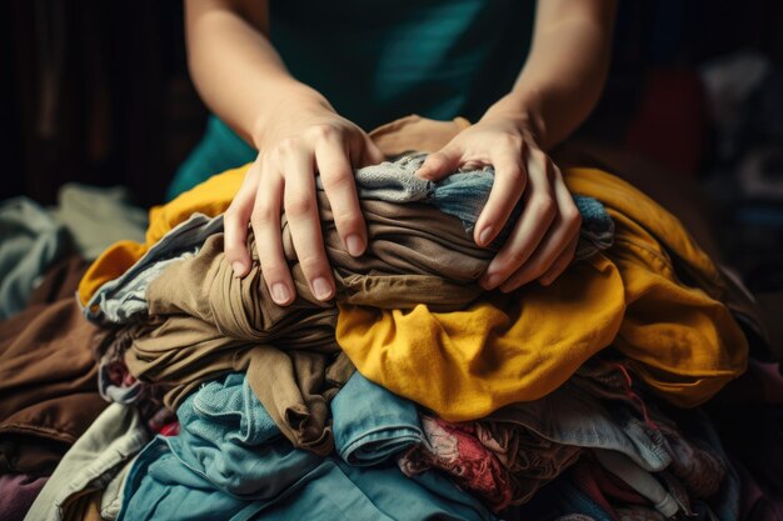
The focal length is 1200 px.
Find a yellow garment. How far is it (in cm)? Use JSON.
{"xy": [529, 316], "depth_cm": 94.1}
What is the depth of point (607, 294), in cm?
94.8
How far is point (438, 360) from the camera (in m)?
0.897
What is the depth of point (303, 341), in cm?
95.2
